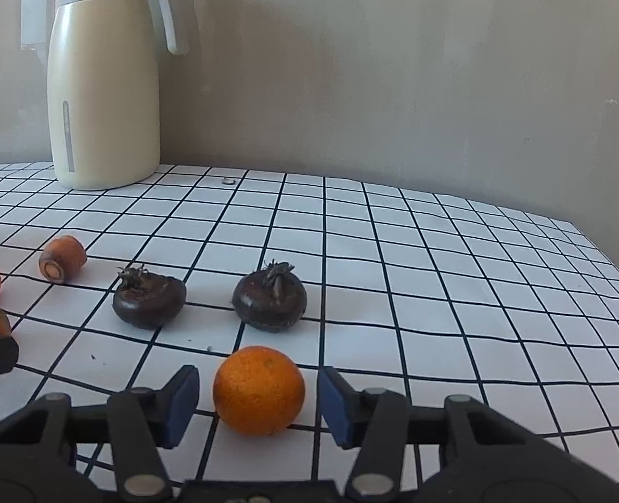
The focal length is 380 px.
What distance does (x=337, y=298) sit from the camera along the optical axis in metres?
0.258

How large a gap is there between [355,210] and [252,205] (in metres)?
0.105

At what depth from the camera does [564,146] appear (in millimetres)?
457

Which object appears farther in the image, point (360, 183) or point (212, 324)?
point (360, 183)

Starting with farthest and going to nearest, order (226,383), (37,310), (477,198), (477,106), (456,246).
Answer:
(477,198) > (477,106) > (456,246) > (37,310) > (226,383)

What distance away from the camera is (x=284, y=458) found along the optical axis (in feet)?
0.486

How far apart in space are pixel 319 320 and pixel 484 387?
0.109 metres

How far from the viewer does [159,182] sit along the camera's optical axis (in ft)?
1.354

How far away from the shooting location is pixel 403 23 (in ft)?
1.332

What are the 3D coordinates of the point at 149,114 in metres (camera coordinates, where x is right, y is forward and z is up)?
(-0.172, 0.385, 0.156)

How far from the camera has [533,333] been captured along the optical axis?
0.247 metres

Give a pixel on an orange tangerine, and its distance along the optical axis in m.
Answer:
[259, 389], 0.144 m

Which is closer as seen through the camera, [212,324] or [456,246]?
[212,324]

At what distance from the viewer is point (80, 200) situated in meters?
0.355

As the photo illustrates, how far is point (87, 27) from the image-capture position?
0.296 metres

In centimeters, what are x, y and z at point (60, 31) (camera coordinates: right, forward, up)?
(-25.1, 29.9, 24.3)

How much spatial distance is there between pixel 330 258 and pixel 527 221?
0.312 metres

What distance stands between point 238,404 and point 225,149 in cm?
40.2
